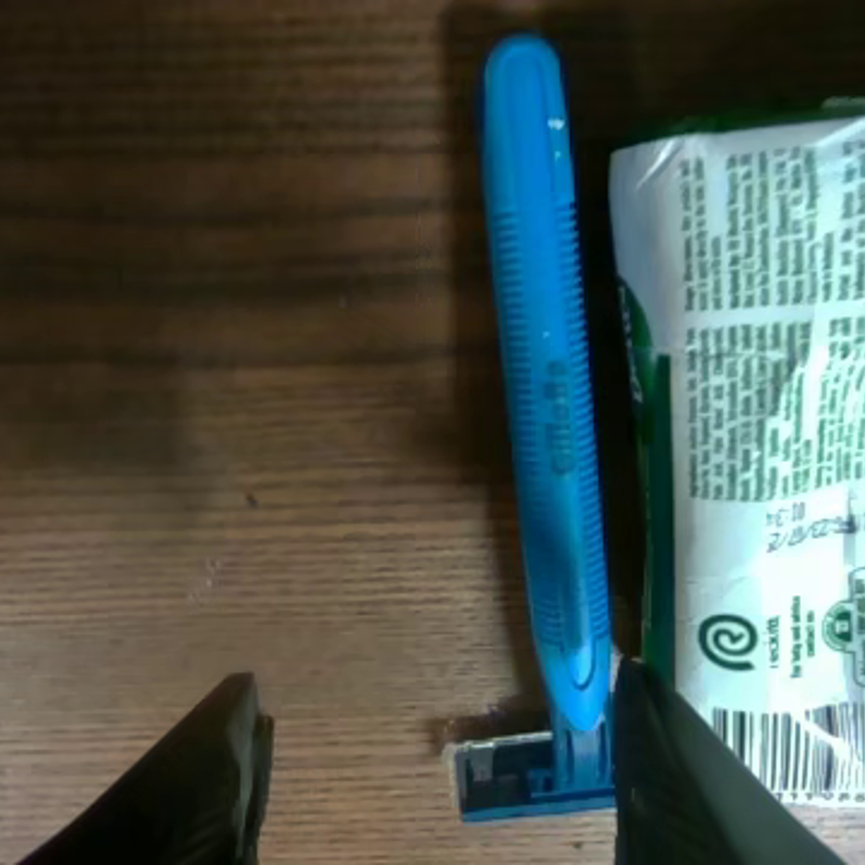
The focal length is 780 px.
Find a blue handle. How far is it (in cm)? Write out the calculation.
Position in the image: (529, 188)
Opposite edges: (507, 388), (588, 381)
Span in pixels = sqrt((588 - 507)^2 + (388 - 381)^2) = 81 px
Real span: about 1.0 cm
Distance from the camera = focal length * real span / span in pixels = 780 * 1.0 / 81 = 9.6 cm
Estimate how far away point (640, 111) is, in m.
0.101
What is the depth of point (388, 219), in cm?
10.6
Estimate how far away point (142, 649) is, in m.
0.128
